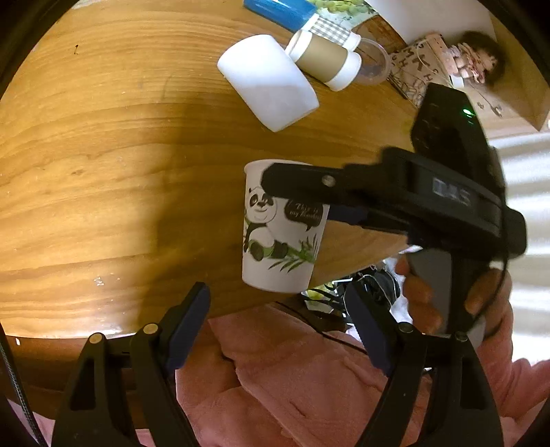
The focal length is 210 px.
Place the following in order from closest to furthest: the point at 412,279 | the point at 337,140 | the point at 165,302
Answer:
1. the point at 412,279
2. the point at 165,302
3. the point at 337,140

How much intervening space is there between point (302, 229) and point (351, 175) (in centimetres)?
4.9

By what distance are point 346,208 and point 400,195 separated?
4.38 inches

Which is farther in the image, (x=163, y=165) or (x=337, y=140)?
(x=337, y=140)

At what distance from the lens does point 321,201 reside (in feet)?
0.32

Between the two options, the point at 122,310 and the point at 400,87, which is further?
the point at 400,87

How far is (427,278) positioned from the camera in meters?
0.11

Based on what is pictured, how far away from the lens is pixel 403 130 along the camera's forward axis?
38.4cm

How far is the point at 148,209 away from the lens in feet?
0.45

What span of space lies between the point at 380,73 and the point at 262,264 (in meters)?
0.36

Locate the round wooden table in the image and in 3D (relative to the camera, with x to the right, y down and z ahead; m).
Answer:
[102,154], at (-0.135, -0.059, 0.116)

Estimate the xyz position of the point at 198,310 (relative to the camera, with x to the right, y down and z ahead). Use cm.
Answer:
(-3.8, 3.9, 9.2)

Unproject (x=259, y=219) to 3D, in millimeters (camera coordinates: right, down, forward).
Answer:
(-9, -6, 121)

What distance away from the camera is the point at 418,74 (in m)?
0.35

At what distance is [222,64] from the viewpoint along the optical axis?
0.14 m

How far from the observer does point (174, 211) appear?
0.489 feet

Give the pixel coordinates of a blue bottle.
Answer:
(278, 13)

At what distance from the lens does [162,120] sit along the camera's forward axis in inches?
5.58

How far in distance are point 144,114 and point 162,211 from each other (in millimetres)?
87
